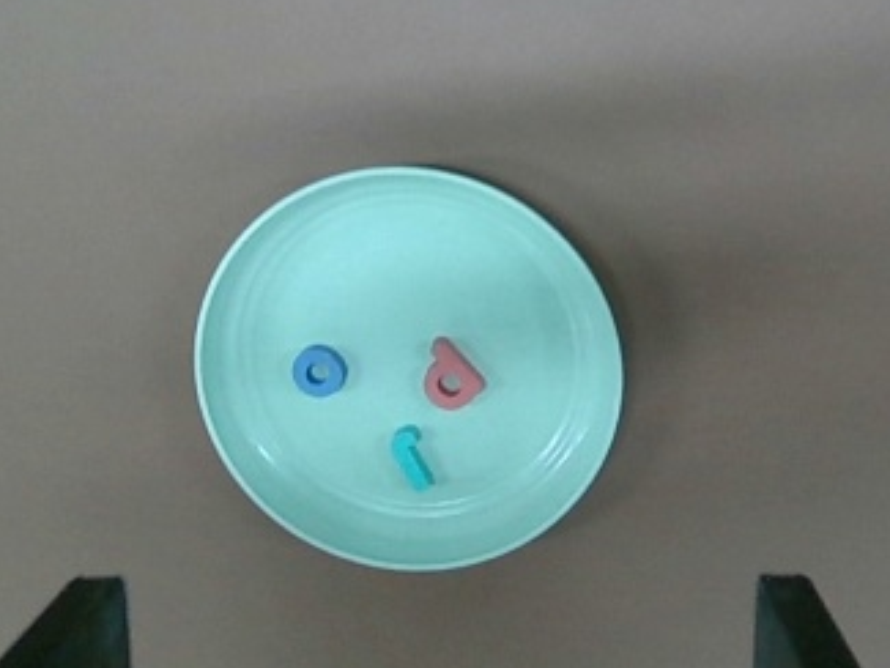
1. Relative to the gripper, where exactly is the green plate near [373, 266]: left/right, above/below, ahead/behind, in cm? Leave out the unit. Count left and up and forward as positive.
[5.5, 0.1, 33.3]
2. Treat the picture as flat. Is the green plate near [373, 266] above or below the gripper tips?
above
